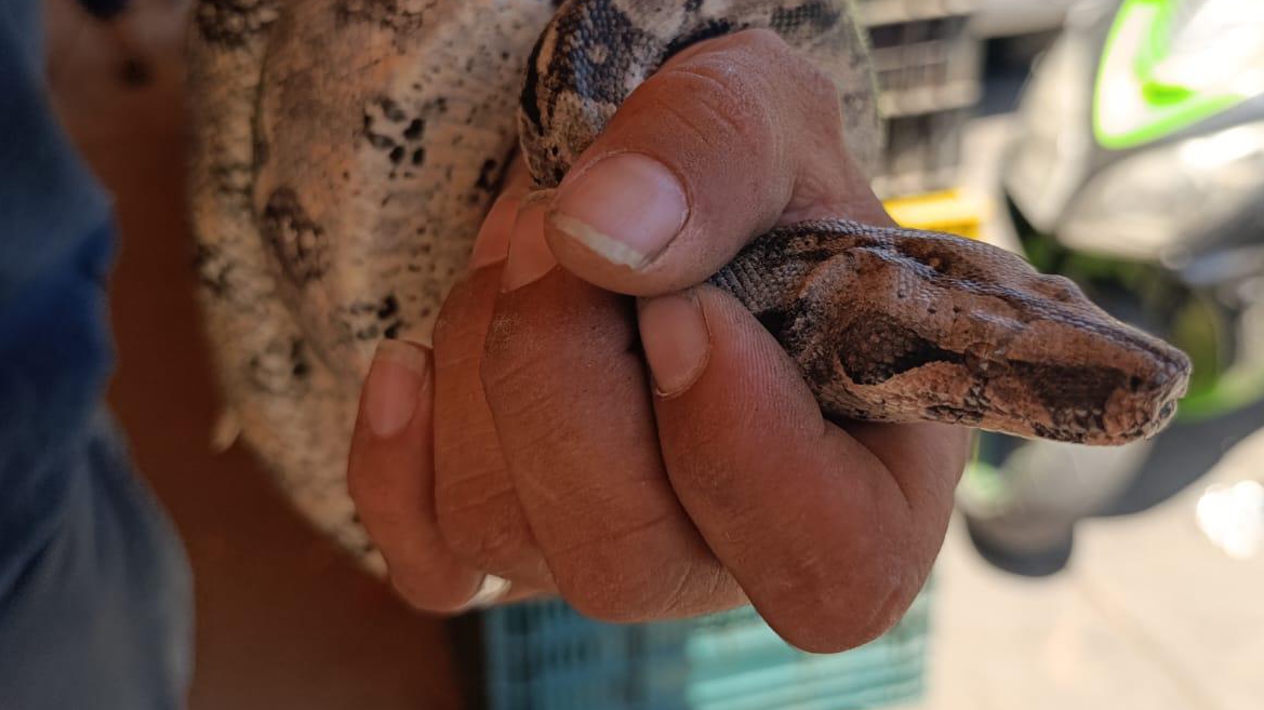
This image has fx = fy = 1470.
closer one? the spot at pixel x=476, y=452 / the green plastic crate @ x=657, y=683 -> the spot at pixel x=476, y=452
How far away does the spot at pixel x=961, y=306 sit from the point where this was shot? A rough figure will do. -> 52 cm
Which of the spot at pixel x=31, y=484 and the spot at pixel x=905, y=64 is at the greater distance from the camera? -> the spot at pixel x=905, y=64
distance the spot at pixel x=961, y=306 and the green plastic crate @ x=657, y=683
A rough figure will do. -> 67 cm
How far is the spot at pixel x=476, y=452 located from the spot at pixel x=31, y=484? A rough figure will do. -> 22 cm
